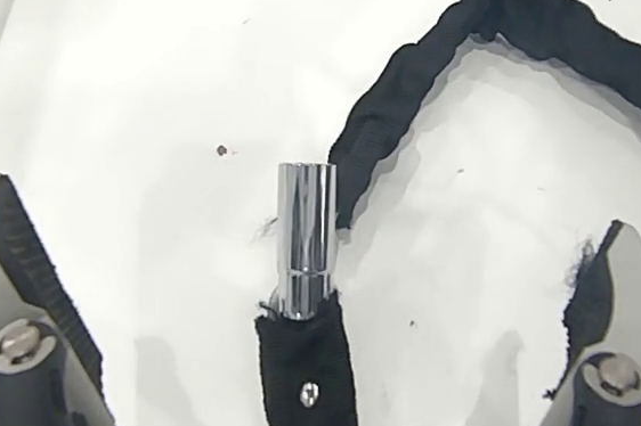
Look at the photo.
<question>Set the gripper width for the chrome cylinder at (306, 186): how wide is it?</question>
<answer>1.7 centimeters</answer>
